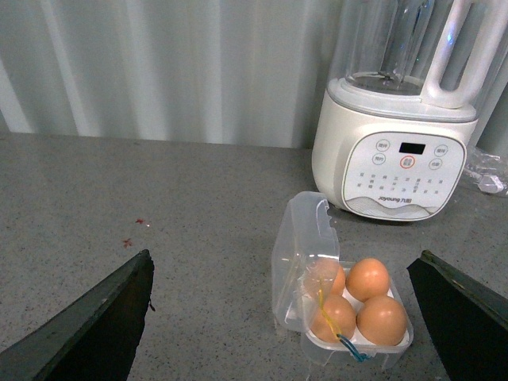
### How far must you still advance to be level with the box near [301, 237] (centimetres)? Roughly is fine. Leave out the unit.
12

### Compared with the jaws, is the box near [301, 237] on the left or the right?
right

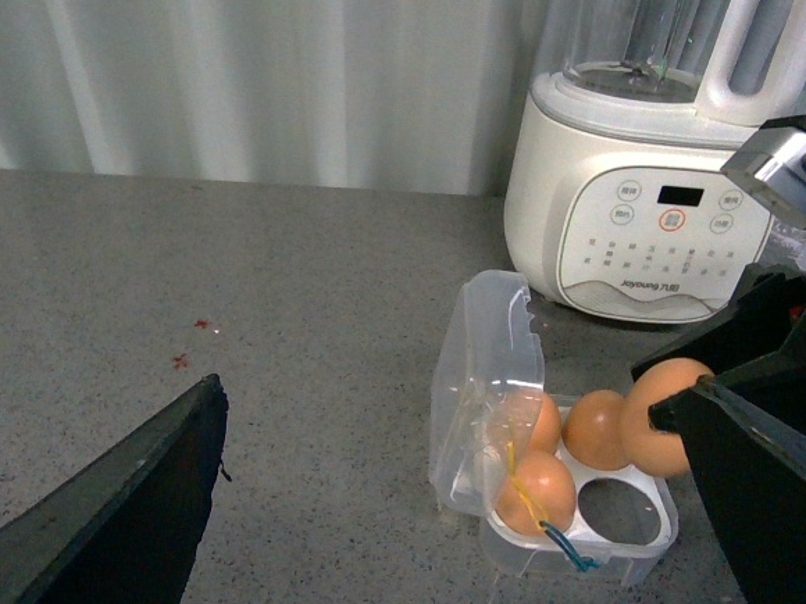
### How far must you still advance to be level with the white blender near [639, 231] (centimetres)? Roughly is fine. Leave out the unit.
30

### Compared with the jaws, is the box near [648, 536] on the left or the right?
right

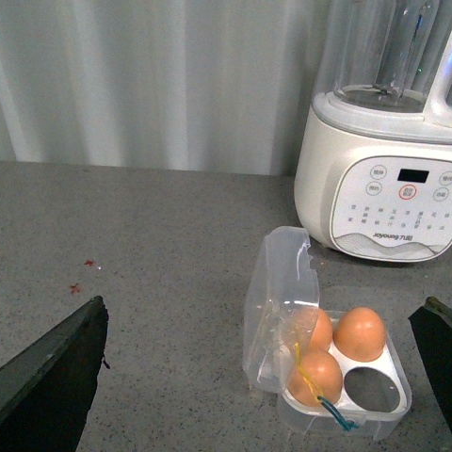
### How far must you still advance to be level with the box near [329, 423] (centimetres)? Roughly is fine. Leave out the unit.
10

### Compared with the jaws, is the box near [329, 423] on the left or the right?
right

